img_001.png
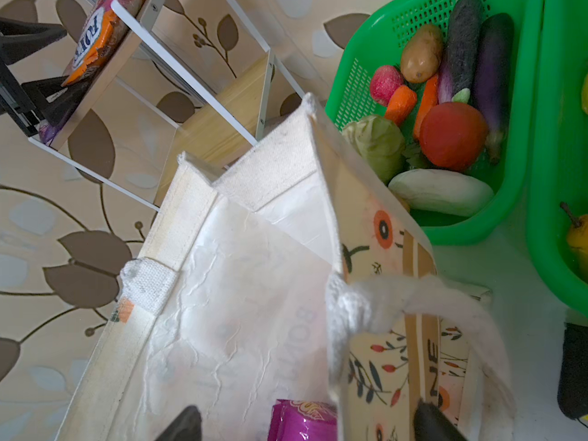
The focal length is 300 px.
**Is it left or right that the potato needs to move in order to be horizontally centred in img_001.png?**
left

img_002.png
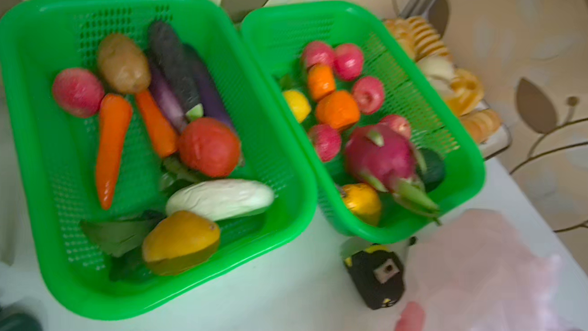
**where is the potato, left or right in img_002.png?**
left

